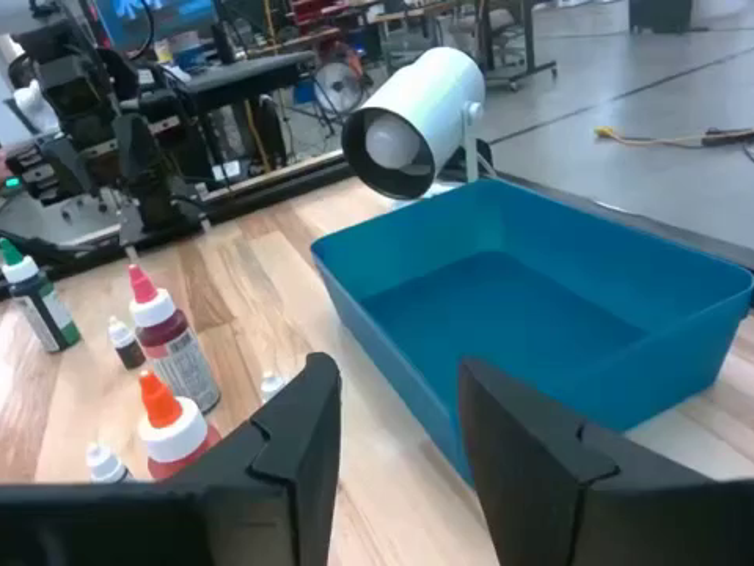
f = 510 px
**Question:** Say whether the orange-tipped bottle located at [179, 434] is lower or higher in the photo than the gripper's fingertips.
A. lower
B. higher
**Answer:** A

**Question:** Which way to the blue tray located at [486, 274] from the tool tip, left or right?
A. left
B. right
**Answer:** B

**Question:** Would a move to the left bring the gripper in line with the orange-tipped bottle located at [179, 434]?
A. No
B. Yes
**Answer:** B

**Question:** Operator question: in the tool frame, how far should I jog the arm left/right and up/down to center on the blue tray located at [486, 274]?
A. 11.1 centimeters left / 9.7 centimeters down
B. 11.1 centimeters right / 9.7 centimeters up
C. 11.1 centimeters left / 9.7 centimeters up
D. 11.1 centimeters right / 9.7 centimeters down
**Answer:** D

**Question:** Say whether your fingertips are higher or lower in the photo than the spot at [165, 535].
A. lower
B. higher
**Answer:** B

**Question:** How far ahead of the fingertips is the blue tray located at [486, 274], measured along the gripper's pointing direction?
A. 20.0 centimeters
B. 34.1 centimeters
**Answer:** B

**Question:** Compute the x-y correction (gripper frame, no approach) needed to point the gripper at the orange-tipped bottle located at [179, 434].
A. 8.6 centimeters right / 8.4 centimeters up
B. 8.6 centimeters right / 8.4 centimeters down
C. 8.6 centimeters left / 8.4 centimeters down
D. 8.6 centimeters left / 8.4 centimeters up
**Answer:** C

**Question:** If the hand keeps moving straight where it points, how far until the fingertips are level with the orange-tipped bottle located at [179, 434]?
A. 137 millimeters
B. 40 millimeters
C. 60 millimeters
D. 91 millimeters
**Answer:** D

